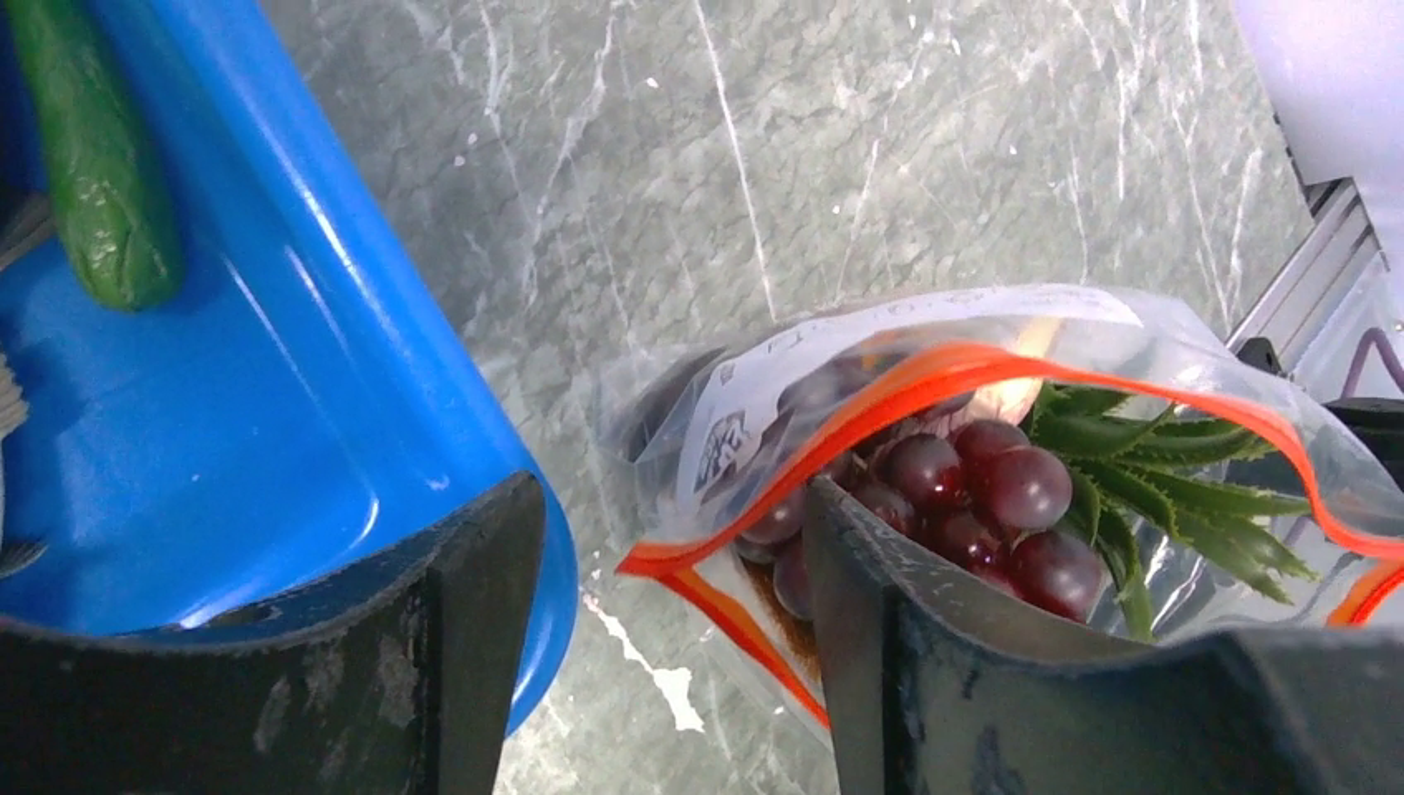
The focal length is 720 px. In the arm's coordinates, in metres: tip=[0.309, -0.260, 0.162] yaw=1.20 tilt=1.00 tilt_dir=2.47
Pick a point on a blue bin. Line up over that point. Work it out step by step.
Blue bin: at (265, 426)
Where the gripper would land: (522, 458)
Error right in the image ≈ -0.090 m
Error up in the image ≈ 0.011 m
Image right, in the arm's axes = (cos(yaw), sin(yaw)) = (cos(1.20), sin(1.20)) = (0.362, 0.932)
Image up, in the arm's axes = (-sin(yaw), cos(yaw)) = (-0.932, 0.362)
Move = error right × image right + error up × image up = -0.090 × (0.362, 0.932) + 0.011 × (-0.932, 0.362) = (-0.043, -0.080) m
Goal = tip + move = (0.309, -0.260) + (-0.043, -0.080) = (0.266, -0.340) m
Distance to move = √((-0.043)² + (-0.080)²) = 0.091 m
Already lined up (within 0.02 m)? 0.091 ≥ 0.02, so no
